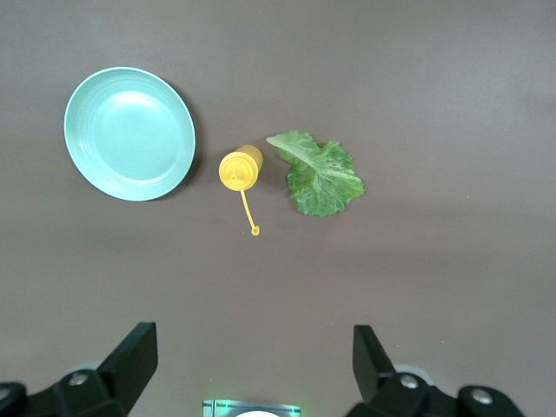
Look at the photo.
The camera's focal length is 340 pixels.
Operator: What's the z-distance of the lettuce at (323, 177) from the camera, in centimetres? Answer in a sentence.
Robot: From where the picture was taken, the lettuce at (323, 177) is about 52.9 centimetres away.
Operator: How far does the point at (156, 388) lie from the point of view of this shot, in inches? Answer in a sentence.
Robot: Along the camera's viewing axis, the point at (156, 388) is 26.1 inches out.
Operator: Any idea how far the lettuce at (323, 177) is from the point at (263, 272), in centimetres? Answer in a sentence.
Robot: Between the lettuce at (323, 177) and the point at (263, 272), the distance is 19.8 centimetres.
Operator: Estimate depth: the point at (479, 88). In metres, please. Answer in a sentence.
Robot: The z-distance from the camera to the point at (479, 88) is 0.509 metres.
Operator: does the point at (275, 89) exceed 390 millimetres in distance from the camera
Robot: yes
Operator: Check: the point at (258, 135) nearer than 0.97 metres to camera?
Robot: yes
